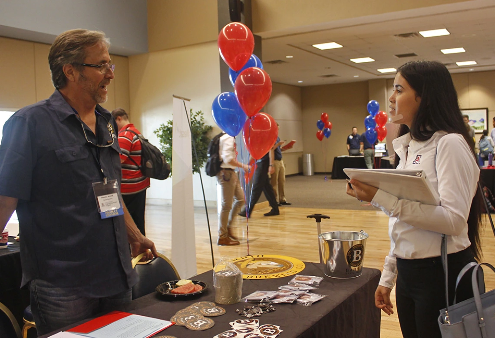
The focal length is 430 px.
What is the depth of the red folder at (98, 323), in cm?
138.7
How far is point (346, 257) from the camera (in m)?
1.787
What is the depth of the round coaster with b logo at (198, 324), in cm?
135.4
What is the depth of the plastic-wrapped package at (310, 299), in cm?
155.7
